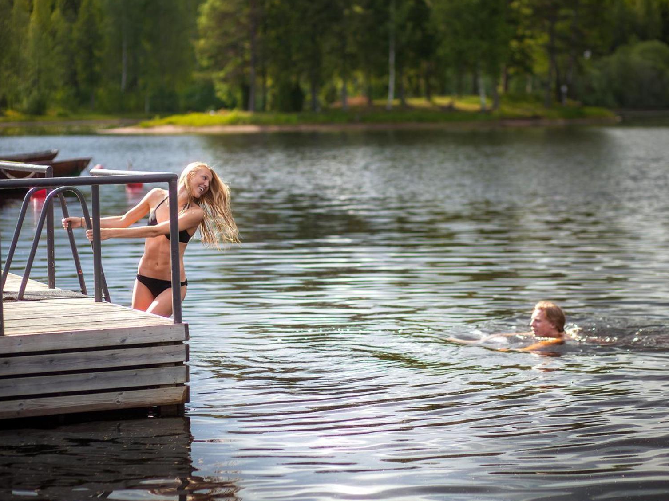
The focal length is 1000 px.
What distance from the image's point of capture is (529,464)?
748 centimetres

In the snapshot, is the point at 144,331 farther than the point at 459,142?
No

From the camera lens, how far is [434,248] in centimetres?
2050

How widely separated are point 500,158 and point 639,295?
128 feet

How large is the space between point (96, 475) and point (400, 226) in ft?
59.5

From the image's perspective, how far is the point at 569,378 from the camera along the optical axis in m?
10.2

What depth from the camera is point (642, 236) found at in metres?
22.4

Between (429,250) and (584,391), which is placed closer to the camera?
(584,391)

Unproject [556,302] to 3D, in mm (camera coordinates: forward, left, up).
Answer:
(14628, -3224, -759)

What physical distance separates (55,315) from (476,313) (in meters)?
6.60

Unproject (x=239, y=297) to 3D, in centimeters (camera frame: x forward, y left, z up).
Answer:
(1472, 139, -69)

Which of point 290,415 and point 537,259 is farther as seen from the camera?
point 537,259

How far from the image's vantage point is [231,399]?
9.23 m

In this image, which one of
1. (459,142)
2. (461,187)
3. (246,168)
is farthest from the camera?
(459,142)

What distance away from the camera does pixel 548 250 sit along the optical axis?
20.0 m

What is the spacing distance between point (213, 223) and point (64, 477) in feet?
11.1

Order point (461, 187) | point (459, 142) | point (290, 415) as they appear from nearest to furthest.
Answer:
point (290, 415) → point (461, 187) → point (459, 142)

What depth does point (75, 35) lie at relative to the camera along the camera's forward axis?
40268mm

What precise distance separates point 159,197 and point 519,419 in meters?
3.89

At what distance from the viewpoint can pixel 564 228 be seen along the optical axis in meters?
24.1

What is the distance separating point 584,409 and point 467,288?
6.65m

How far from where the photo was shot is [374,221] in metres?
26.1

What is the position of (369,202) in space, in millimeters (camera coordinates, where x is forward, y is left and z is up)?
(31728, -1107, 1520)
